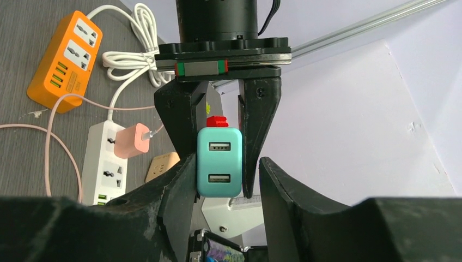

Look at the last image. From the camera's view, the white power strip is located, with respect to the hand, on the left.
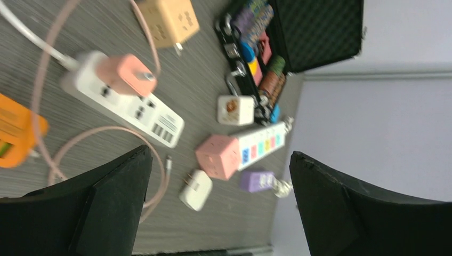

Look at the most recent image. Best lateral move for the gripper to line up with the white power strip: left.
